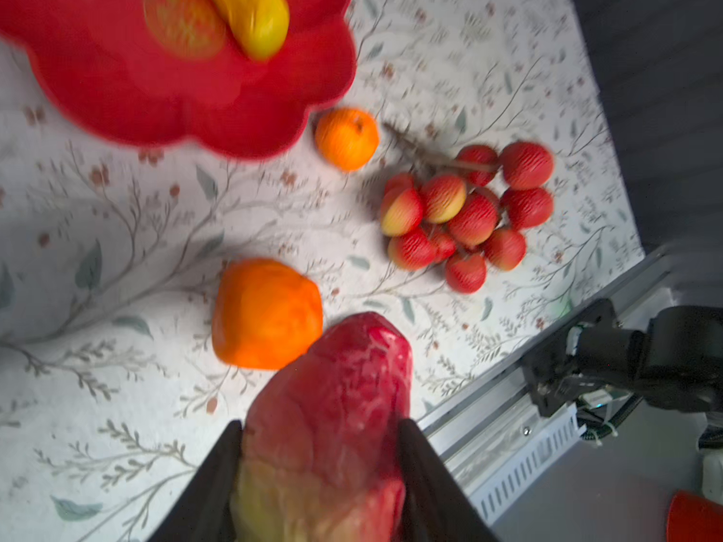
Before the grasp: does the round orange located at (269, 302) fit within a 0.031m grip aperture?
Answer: no
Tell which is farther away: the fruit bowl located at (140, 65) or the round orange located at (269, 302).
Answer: fruit bowl
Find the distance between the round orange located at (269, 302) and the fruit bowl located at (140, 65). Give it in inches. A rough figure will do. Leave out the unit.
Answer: 7
